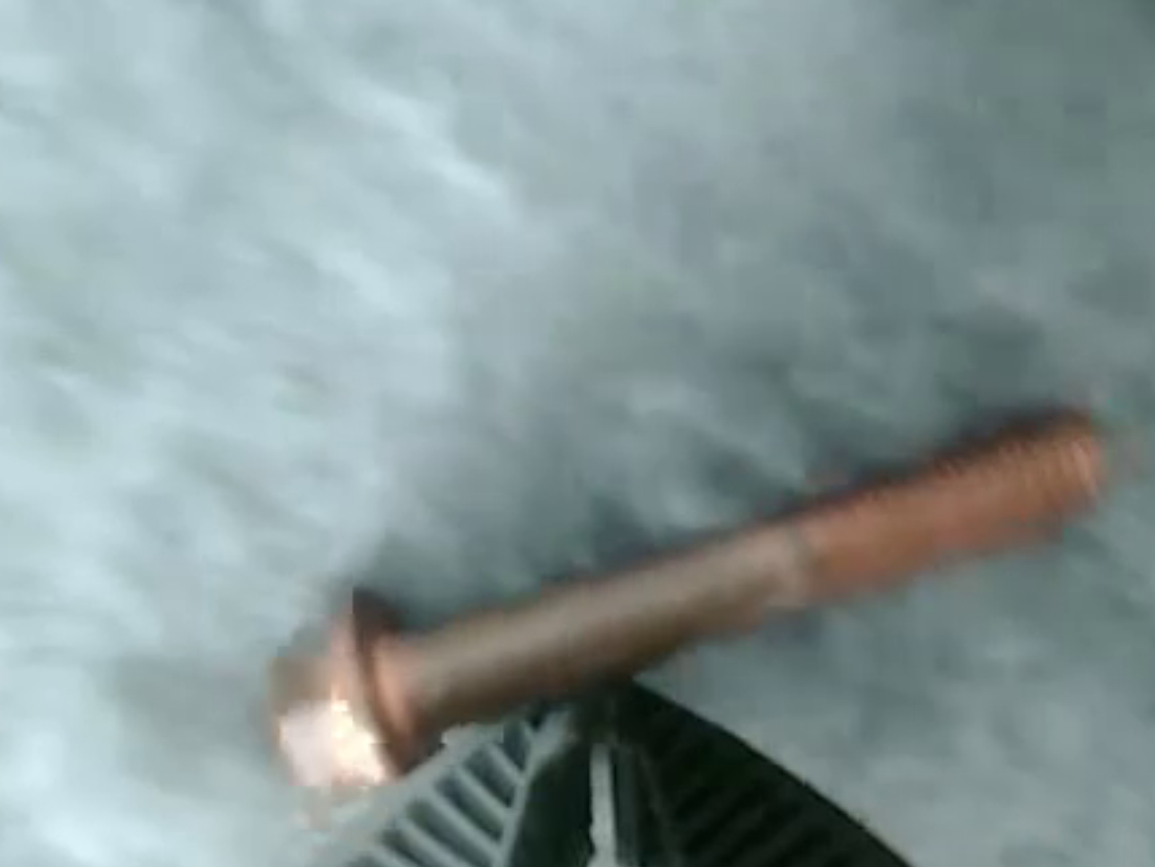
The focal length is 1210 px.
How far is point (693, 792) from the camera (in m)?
0.110
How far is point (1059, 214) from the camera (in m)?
0.109
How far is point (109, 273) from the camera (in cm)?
10.8
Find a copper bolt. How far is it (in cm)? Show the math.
Pixel: (722, 588)
Edges: (273, 727), (1090, 422)
Size in pixels = sqrt((1090 - 273)^2 + (727 - 422)^2) = 872 px
True size ≈ 8.3 cm
Distance from the camera = focal length * true size / size in pixels = 1210 * 8.3 / 872 = 11.5 cm
